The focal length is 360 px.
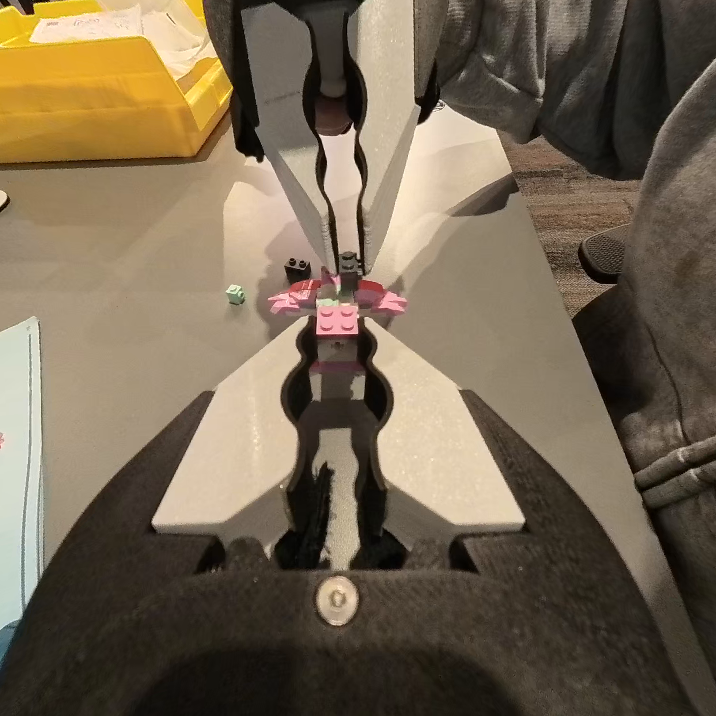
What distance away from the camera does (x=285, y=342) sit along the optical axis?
114mm

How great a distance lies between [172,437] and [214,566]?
3.1cm

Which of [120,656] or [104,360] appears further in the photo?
[104,360]

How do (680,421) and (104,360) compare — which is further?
(104,360)

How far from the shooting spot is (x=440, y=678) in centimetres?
4.4

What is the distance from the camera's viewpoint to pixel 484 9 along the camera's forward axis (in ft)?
0.70

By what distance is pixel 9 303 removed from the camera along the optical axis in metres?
0.25

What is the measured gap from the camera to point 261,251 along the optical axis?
276mm

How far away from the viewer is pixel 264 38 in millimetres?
133

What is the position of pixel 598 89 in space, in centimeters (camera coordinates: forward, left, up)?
(25.8, -16.6, 18.7)

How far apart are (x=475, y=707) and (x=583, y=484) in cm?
15.2

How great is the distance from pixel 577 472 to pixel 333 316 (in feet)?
0.44

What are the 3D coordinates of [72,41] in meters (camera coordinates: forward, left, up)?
(0.291, 0.244, 0.269)

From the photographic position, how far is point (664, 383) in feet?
0.56

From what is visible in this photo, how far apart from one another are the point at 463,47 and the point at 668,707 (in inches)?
11.45

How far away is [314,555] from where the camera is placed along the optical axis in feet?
0.49

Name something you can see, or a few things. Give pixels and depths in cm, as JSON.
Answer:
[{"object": "loose black brick", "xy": [298, 268], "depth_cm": 24.9}, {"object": "grey table", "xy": [101, 232], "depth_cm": 30.1}, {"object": "yellow bin", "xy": [69, 90], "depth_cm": 32.3}]

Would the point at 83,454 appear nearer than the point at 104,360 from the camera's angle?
Yes
